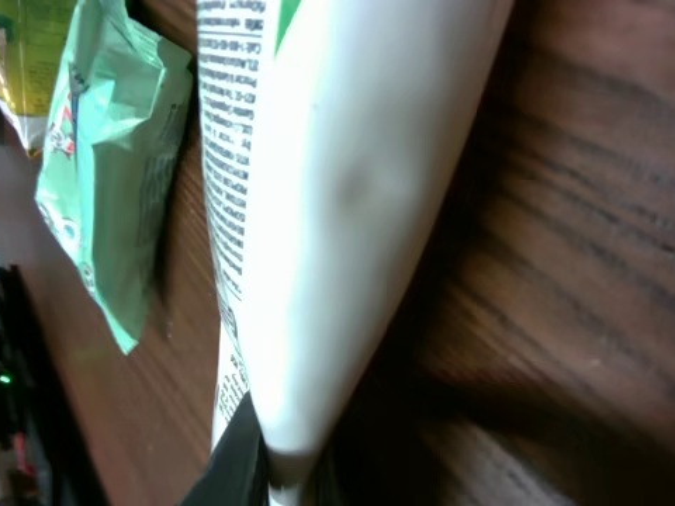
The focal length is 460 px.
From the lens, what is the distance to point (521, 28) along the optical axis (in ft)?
0.26

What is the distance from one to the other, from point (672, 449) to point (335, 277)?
5.7 centimetres

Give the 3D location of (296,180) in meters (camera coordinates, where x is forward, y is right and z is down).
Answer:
(0.070, -0.007, -0.011)

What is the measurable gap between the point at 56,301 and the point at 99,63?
0.27 metres

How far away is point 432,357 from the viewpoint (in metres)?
0.10

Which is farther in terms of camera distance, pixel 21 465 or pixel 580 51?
pixel 21 465

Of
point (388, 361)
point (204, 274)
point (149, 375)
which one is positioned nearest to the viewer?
point (388, 361)

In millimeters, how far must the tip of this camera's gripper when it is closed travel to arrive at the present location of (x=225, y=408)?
76

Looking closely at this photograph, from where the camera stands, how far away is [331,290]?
7.4cm

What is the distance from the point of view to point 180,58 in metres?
0.14

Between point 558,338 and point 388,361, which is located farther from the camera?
point 388,361

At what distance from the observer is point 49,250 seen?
0.34m

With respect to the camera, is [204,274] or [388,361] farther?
[204,274]

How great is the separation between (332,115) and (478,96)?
2.4cm

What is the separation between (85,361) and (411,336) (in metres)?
0.28

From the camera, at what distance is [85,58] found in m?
0.14

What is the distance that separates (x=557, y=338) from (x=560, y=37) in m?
0.05

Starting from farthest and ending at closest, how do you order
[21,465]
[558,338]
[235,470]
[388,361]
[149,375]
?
[21,465] → [149,375] → [388,361] → [558,338] → [235,470]

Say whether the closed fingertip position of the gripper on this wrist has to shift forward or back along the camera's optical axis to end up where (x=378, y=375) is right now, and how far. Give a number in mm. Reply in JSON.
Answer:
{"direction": "forward", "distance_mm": 19}

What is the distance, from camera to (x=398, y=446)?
0.11 m

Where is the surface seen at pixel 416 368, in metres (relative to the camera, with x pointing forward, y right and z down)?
(0.105, 0.018, 0.026)

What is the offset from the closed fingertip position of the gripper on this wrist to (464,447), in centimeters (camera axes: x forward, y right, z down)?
(0.4, 3.6, 0.7)

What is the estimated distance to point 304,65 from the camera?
6.6cm

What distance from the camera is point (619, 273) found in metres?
0.07

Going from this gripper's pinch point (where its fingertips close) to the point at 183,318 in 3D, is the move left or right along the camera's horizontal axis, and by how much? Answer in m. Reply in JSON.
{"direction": "left", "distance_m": 0.055}

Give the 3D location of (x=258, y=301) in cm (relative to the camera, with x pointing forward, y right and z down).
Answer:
(7.8, -1.4, 0.8)
